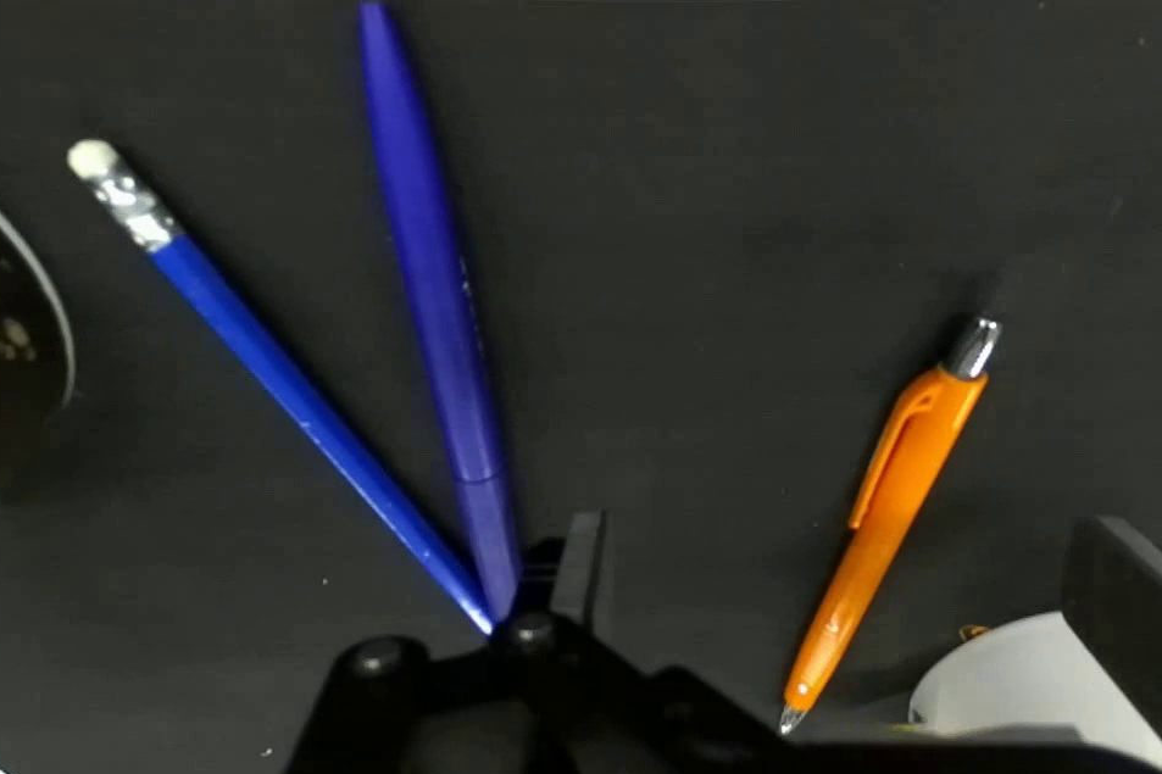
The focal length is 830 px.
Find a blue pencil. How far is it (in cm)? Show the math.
Location: (306, 404)
Edge pixels: (77, 141), (485, 607)
Size in pixels = √((485 − 77)² + (607 − 141)²) = 619 px
Actual size ≈ 12.3 cm
Depth = focal length × actual size ÷ size in pixels = 830 × 12.3 ÷ 619 = 16.5 cm
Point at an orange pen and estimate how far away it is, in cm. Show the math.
Location: (890, 513)
Edge pixels: (852, 507), (906, 536)
Size in pixels = √((906 − 852)² + (536 − 507)²) = 61 px
Actual size ≈ 1.4 cm
Depth = focal length × actual size ÷ size in pixels = 830 × 1.4 ÷ 61 = 19.0 cm
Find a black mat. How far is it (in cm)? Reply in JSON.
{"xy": [685, 159], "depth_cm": 14.6}
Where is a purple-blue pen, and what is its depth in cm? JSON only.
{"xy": [428, 267], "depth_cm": 14.6}
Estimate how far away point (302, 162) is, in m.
0.143
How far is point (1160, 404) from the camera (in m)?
0.188
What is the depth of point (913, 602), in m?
0.226
